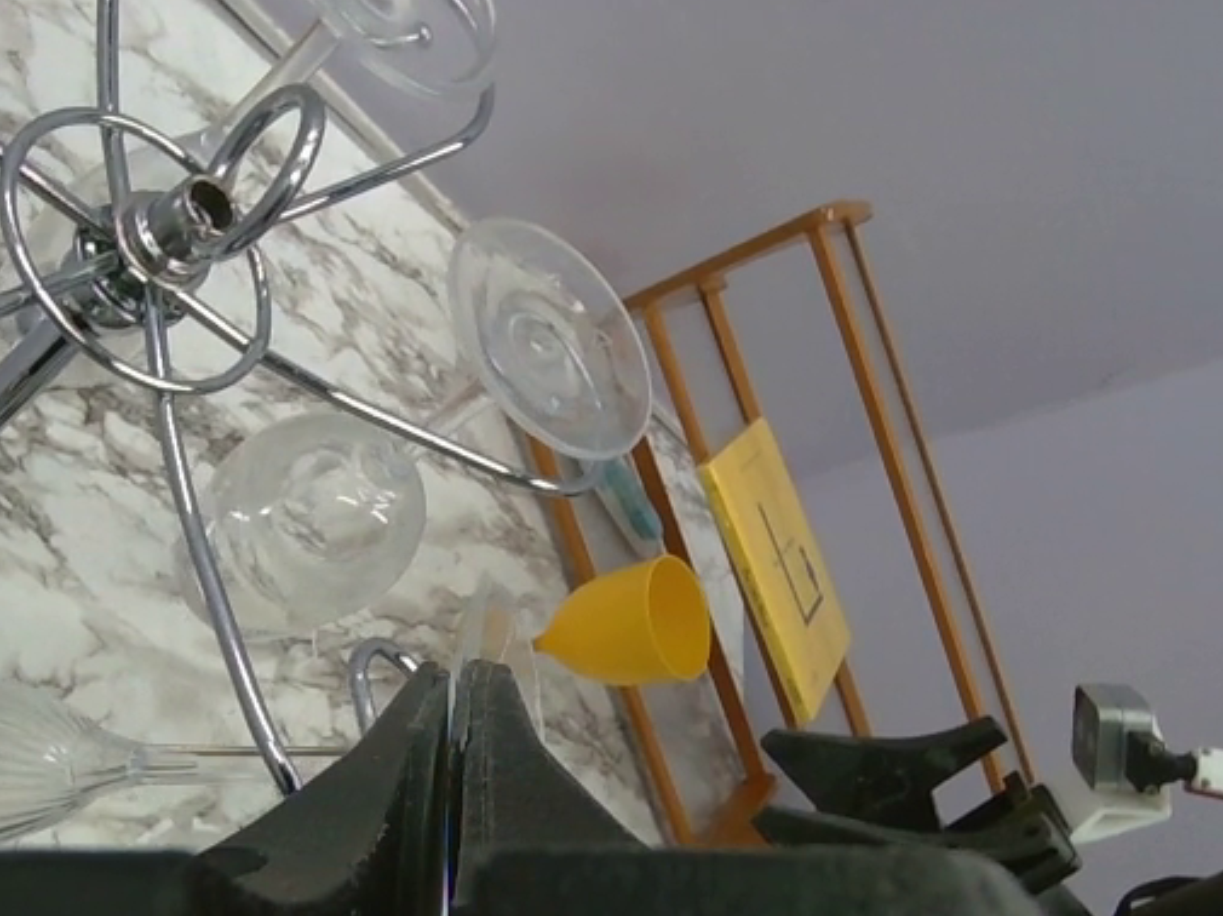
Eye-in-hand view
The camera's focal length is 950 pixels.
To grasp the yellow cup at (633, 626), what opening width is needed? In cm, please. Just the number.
7.4
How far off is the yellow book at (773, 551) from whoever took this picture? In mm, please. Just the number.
741
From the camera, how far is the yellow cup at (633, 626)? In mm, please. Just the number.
600
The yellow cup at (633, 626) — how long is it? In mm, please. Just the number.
113
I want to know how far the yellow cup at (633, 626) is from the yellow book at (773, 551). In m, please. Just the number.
0.198
